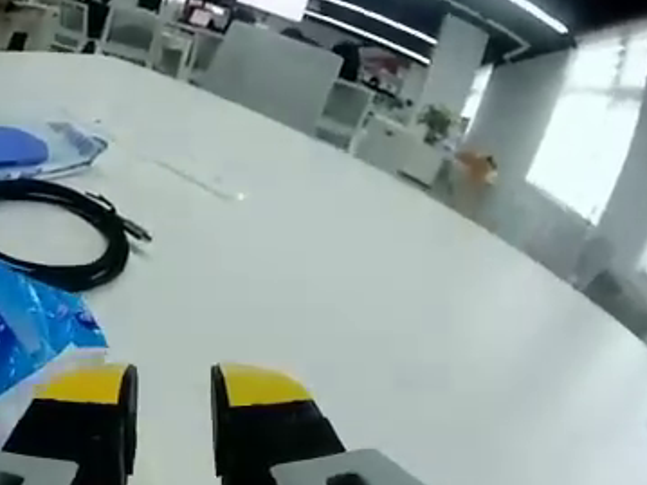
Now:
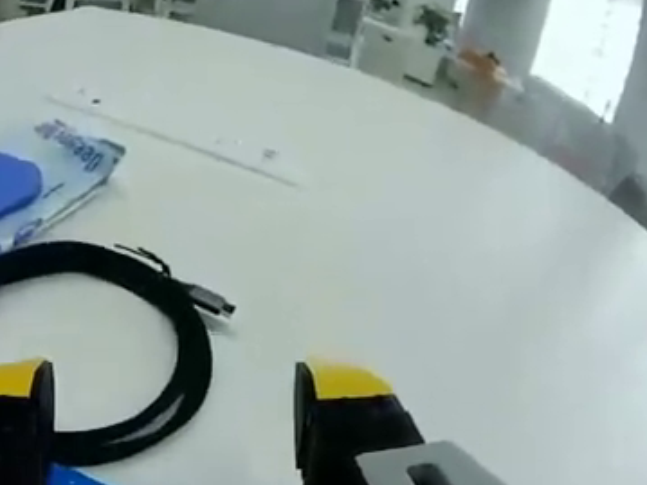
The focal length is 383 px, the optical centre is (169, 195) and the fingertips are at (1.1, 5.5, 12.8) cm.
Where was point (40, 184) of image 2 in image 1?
[46, 155]
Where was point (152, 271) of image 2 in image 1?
[103, 209]
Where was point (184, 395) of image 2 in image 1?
[103, 270]
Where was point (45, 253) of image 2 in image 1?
[37, 186]
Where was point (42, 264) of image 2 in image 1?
[32, 192]
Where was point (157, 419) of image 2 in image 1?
[84, 275]
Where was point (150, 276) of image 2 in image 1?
[101, 212]
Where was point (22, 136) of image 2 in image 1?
[39, 125]
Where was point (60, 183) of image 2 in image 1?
[59, 157]
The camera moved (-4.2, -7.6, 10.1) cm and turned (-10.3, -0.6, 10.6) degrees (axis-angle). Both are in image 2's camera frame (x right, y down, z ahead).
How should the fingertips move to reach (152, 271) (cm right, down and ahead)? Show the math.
In image 1: (103, 209)
Lens distortion: small
Without the rotation = (103, 209) rotated by (10.3, 0.6, -10.6) degrees = (104, 152)
Parallax in y = 152 − 271 = -119 px
Pixels from centre = 152 − 195 = -43 px
Depth = (focal length × move down − pixels from centre × move ahead) / parallax = (383 × (-7.6) − (-43) × 10.1) / (-119) = (-2910.8 − (-434.3)) / (-119) = -2476.5 / (-119) = 20.8 cm
Right of the camera = (x − centre x) × depth / focal length = (152 − 169) × 20.8 / 383 = -0.9 cm
Down from the camera = (y − centre y) × depth / focal length = (271 − 195) × 20.8 / 383 = 4.1 cm
From the fingertips = (right, down, depth) − fingertips = (-0.9, 4.1, 20.8) − (1.1, 5.5, 12.8) = (-2.0, -1.4, 8.0) cm
Would closing now pinch that exact spot? no
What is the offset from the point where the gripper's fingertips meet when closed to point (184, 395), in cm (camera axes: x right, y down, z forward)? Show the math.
In image 1: (103, 270)
Lens distortion: too large to triangulate
Depth by eye ≈ 15.3 cm
Right of the camera ≈ 0.7 cm
Down from the camera ≈ 8.8 cm
From the fingertips = (right, down, depth) − fingertips = (0.7, 8.8, 15.3) − (1.1, 5.5, 12.8) = (-0.4, 3.3, 2.5) cm
Would closing now pinch that exact spot? no
